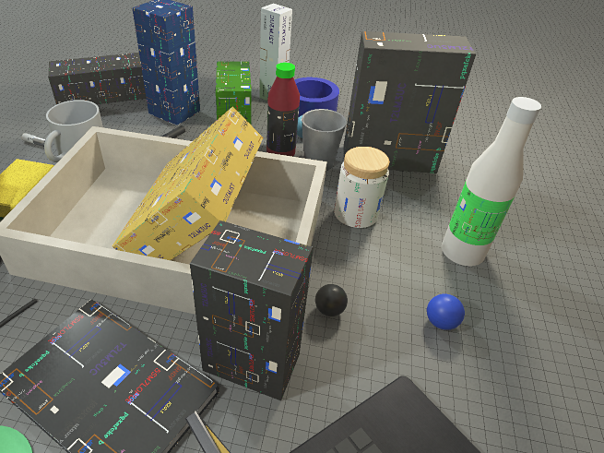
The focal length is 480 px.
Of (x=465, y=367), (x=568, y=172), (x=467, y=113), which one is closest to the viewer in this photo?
(x=465, y=367)

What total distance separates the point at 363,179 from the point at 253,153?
155 mm

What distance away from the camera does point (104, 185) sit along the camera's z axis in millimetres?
753

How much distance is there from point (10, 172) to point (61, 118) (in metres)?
0.14

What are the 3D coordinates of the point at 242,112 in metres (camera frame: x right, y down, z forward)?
(-0.114, -0.216, 0.902)

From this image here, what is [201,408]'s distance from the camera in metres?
0.49

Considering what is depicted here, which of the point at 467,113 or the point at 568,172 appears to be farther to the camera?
the point at 467,113

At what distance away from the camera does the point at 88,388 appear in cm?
48.6

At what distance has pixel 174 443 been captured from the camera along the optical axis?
0.47 metres

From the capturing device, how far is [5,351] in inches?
20.72

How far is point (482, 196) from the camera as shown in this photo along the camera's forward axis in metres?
0.61

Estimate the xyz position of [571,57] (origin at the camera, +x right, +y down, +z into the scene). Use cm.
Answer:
(66.0, -41.6, 125.2)

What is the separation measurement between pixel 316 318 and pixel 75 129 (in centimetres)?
49.4

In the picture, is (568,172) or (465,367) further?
(568,172)

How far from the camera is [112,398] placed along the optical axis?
48.1cm

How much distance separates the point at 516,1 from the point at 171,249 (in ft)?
4.83

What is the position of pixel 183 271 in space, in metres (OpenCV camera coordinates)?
(-0.135, 0.051, 0.539)

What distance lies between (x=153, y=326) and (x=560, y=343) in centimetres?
48.8

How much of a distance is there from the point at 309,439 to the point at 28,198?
0.46 meters

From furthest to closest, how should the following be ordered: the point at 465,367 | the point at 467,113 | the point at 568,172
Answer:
the point at 467,113
the point at 568,172
the point at 465,367

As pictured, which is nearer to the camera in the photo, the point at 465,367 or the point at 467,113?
the point at 465,367

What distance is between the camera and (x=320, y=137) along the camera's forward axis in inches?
30.37

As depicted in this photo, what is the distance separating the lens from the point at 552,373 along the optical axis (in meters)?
0.57
